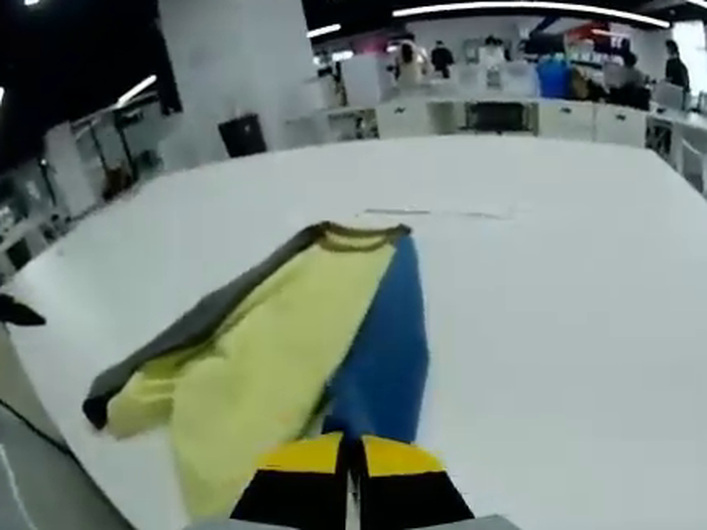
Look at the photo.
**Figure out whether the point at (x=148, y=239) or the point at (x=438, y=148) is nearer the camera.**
The point at (x=148, y=239)

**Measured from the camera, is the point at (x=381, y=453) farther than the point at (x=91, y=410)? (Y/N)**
N

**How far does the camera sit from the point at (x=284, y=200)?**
30.2 in

